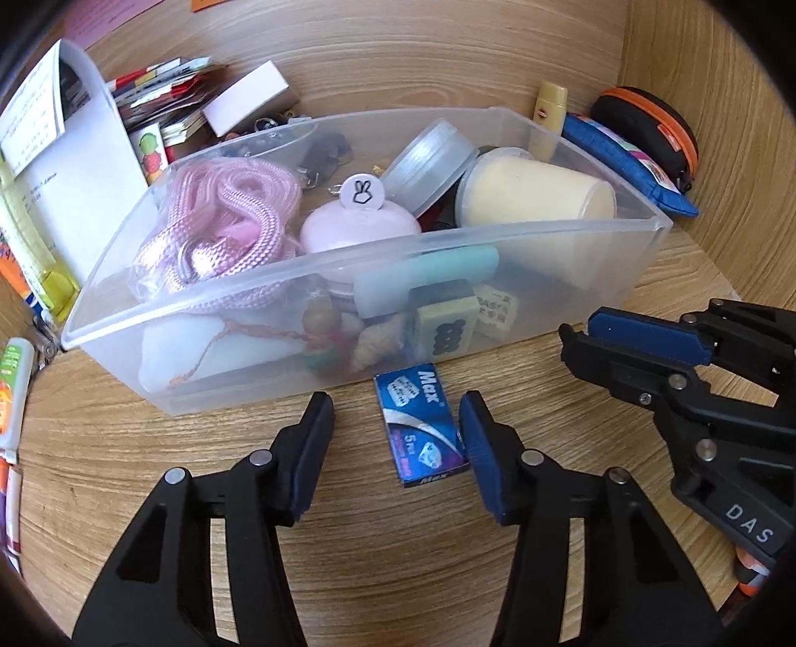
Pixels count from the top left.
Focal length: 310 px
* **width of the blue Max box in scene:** 0.026 metres
